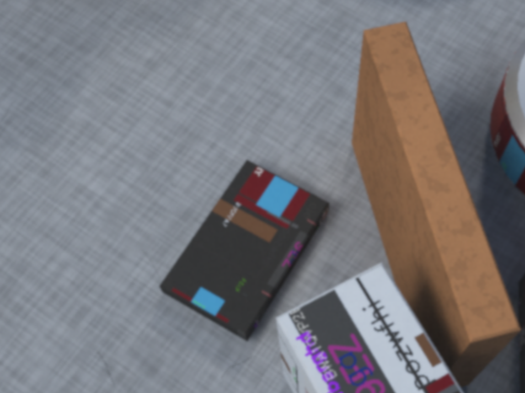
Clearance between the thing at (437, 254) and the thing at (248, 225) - 0.7 inches
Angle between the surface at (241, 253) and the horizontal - 0°
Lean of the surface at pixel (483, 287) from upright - 90°
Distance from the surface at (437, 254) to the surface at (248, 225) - 3.8 inches
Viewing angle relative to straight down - 25°
